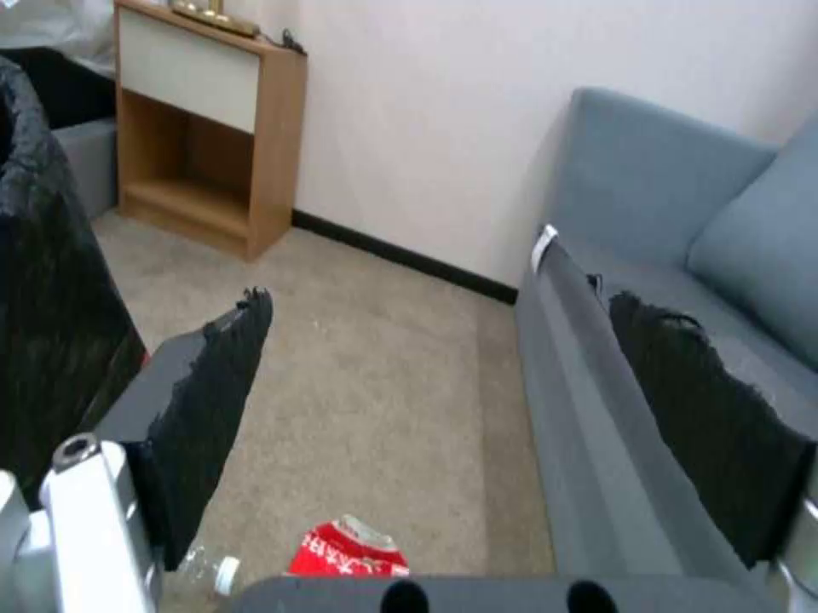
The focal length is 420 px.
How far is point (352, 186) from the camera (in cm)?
143.1
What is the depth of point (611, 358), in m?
0.62
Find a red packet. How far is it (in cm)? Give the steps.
Location: (342, 546)
Endpoints: (300, 545), (394, 545)
Size in the image = 394 − 300 = 94 px
Real size ≈ 13.1 cm
Depth = focal length × real size ÷ size in the image = 420 × 13.1 ÷ 94 = 58.5 cm
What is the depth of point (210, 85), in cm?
106.7
